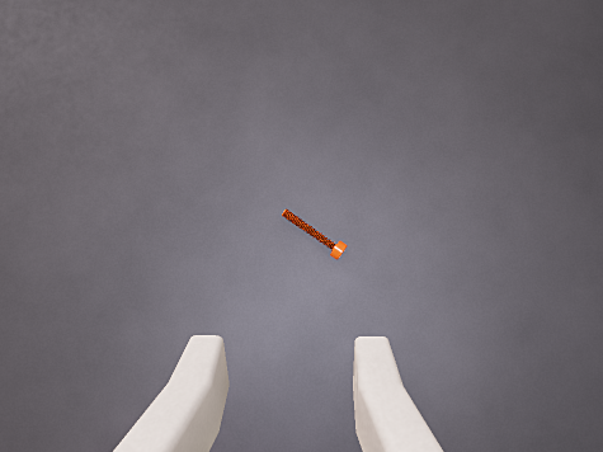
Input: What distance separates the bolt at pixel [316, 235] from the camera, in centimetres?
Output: 20.7 cm
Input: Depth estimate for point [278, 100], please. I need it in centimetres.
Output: 22.3 cm
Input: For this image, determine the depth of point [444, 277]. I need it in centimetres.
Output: 20.9 cm
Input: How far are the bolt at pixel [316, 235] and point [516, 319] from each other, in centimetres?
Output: 9.1 cm
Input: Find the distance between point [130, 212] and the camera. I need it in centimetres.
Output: 21.5 cm
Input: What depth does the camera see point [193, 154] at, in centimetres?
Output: 21.9 cm
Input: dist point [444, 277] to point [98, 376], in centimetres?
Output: 14.9 cm
